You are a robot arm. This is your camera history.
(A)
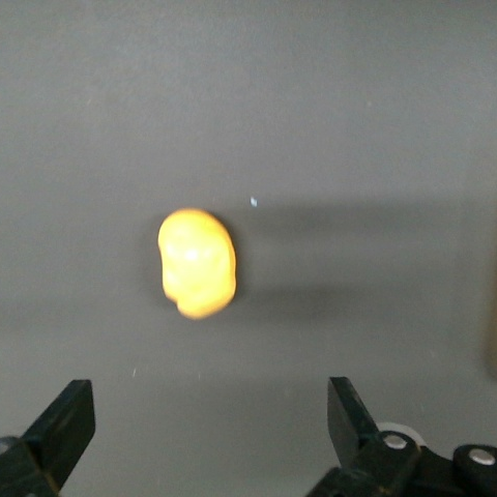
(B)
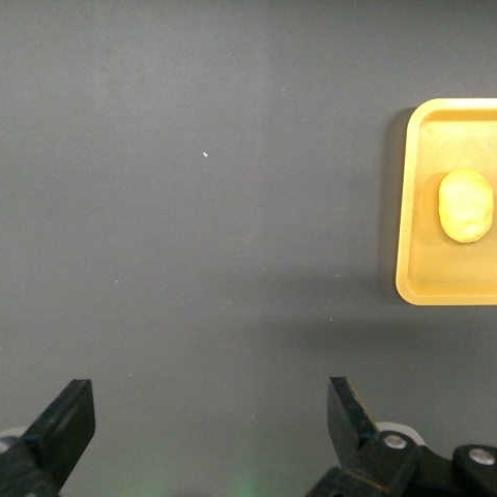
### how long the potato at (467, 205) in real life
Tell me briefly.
Roughly 9.2 centimetres.

